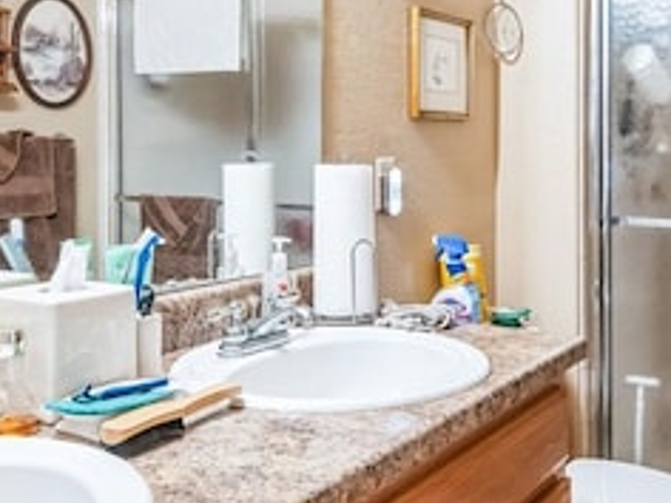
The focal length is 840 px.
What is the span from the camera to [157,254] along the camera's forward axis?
1.35 meters

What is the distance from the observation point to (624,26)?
2146mm

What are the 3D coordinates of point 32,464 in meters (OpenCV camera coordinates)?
(-0.29, 0.20, 0.88)

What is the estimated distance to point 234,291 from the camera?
150 centimetres

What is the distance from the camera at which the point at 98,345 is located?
1.10 metres

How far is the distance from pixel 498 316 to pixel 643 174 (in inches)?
27.4

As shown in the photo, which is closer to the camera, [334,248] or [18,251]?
[18,251]

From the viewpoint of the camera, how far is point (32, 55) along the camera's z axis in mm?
1189

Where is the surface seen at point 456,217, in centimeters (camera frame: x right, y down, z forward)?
(30, -9, 205)

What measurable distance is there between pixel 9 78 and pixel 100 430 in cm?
52

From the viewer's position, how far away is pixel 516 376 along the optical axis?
119 cm

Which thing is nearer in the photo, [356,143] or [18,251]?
[18,251]

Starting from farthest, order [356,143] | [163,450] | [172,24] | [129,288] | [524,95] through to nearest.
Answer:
[524,95]
[356,143]
[172,24]
[129,288]
[163,450]

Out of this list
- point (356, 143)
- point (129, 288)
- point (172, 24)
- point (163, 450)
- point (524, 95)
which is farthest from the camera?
point (524, 95)

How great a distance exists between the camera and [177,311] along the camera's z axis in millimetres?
1391

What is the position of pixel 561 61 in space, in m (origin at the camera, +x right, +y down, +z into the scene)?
(0.60, -0.50, 2.13)

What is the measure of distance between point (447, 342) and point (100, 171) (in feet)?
1.98

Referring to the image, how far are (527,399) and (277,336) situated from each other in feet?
1.33

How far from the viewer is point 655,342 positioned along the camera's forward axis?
7.26 feet

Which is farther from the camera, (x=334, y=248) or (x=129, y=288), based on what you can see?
(x=334, y=248)

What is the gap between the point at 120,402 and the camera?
983 millimetres

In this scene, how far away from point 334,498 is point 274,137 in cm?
88

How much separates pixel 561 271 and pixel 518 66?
0.56 m
